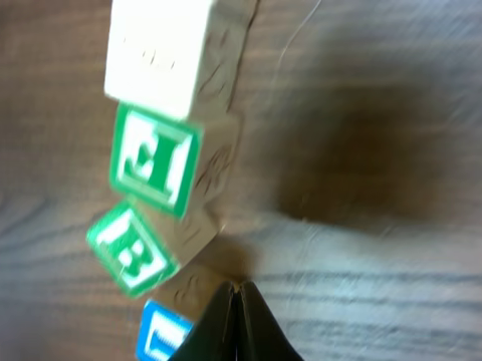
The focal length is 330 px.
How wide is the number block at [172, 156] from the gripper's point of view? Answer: 2.8 cm.
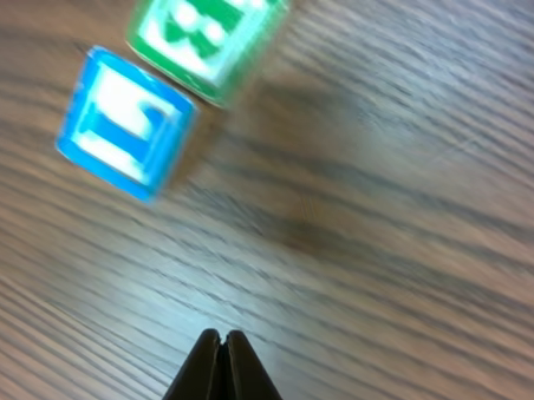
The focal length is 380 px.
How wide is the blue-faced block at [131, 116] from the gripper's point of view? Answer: 3.1 cm.
